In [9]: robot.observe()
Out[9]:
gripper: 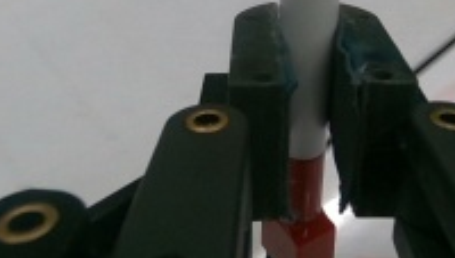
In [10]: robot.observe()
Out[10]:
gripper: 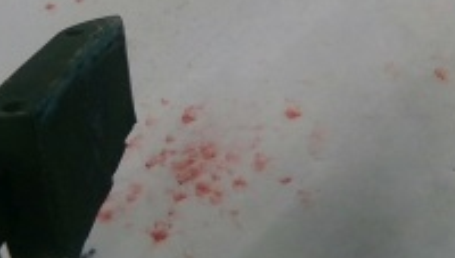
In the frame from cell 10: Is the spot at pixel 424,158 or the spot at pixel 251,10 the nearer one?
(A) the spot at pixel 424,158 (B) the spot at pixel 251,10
A

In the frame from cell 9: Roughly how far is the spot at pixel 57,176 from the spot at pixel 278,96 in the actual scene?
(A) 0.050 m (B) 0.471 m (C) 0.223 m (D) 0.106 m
D

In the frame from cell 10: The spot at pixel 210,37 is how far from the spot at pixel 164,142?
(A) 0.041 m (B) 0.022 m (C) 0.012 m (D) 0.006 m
A

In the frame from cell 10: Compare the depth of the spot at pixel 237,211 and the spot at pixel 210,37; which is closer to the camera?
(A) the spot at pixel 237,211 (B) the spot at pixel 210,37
A

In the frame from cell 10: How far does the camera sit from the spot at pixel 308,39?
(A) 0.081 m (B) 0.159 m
B

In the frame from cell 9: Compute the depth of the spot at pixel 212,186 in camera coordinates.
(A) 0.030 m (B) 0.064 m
B

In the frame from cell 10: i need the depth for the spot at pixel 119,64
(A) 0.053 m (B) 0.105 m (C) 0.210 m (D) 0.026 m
B

